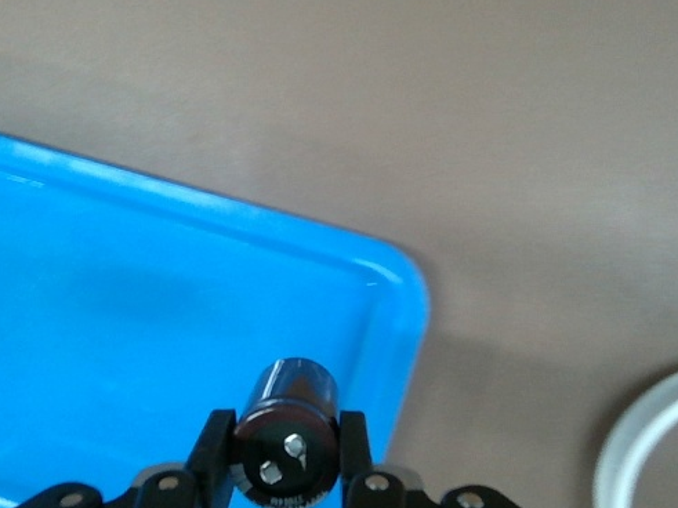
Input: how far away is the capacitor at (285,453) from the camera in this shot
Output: 151 millimeters
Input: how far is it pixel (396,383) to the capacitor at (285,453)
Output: 144 millimeters
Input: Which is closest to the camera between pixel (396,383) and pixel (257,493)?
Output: Pixel (257,493)
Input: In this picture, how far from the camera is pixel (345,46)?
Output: 293 millimeters
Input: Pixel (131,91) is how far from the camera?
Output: 300 millimeters
